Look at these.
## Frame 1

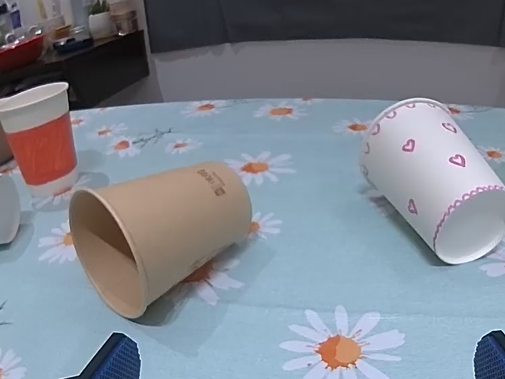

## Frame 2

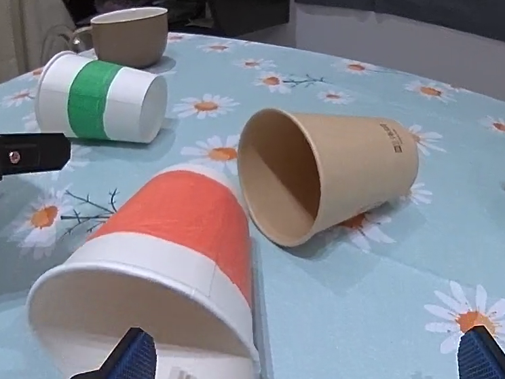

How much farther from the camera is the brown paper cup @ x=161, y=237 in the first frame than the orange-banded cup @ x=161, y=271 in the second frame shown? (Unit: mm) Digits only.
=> 77
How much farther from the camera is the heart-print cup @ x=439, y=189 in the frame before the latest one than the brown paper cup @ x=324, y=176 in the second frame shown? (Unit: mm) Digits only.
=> 29
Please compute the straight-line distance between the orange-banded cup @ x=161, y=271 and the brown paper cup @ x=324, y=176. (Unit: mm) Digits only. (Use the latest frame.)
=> 96
